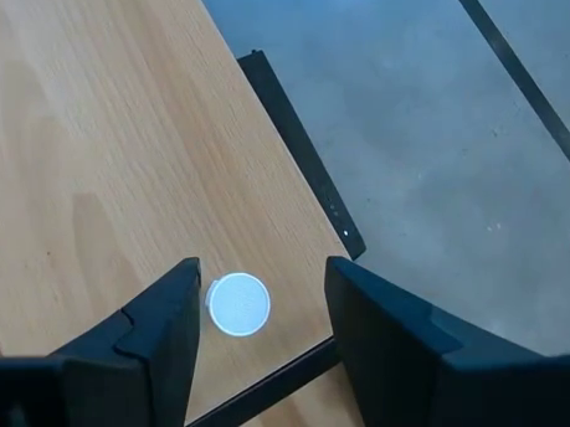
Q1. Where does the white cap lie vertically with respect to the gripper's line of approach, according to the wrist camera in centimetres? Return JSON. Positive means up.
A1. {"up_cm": -4.1}

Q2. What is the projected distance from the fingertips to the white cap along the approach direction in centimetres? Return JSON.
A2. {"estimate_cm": 4.9}

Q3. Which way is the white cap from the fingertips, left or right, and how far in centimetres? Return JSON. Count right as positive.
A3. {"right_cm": -0.8}

